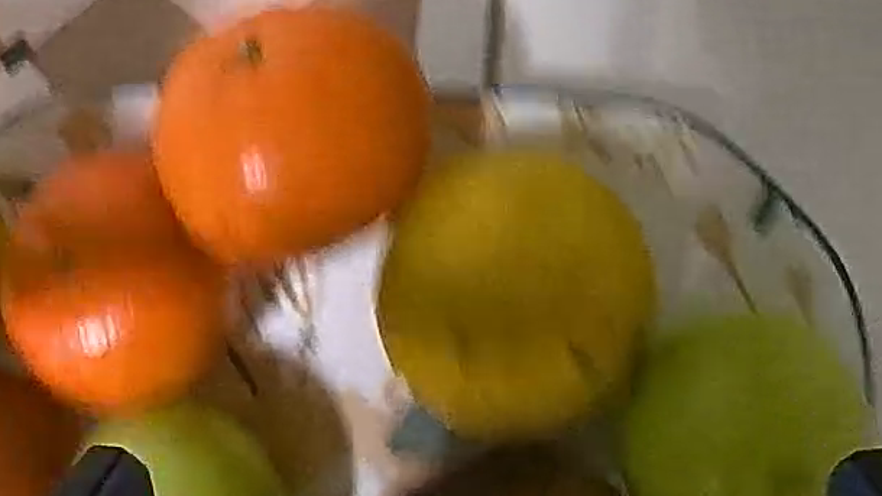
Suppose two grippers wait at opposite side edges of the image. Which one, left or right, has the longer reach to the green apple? Left.
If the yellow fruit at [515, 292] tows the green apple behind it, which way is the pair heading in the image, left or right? Left.
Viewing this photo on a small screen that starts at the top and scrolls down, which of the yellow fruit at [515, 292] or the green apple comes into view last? The green apple.
